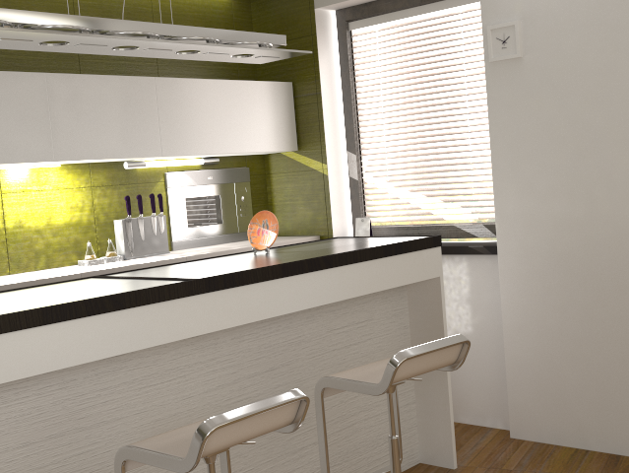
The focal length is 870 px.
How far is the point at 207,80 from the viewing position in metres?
5.03

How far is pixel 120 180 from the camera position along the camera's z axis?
499cm

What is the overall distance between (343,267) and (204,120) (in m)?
1.76

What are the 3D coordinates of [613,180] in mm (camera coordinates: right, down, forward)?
(1405, -261, 4040)

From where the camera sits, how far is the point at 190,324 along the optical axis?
3041mm

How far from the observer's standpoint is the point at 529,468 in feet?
13.5

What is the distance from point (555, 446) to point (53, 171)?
2.97 meters

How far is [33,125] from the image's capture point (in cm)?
425

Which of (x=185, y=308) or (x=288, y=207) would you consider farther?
(x=288, y=207)

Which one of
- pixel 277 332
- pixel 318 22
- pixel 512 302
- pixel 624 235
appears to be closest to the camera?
pixel 277 332

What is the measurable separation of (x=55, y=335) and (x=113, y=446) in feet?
1.90

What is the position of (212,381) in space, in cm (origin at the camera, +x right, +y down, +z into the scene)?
(-39, 56, 337)

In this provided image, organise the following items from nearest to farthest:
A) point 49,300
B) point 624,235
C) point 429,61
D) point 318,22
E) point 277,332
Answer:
point 49,300, point 277,332, point 624,235, point 429,61, point 318,22

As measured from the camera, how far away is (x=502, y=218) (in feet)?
14.7

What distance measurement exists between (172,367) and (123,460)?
736mm

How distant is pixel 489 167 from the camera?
484 centimetres

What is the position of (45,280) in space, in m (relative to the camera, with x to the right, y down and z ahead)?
(-1.25, 0.20, 4.14)

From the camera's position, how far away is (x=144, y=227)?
16.1 ft

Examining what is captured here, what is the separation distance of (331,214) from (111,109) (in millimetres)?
1538

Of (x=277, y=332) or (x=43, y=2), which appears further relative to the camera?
(x=43, y=2)

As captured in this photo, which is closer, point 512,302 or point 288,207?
point 512,302

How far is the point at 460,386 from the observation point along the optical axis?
16.1ft

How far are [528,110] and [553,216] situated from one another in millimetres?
541
